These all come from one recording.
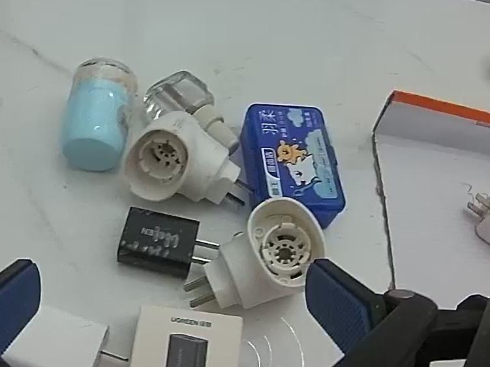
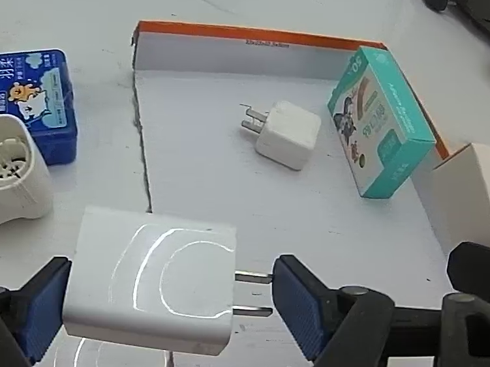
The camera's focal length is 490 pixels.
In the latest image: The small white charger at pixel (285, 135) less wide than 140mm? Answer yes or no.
Yes.
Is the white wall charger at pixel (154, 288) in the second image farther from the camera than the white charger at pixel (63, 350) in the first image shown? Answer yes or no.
No.
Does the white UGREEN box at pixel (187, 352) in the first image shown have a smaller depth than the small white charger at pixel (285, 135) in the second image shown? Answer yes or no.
Yes.
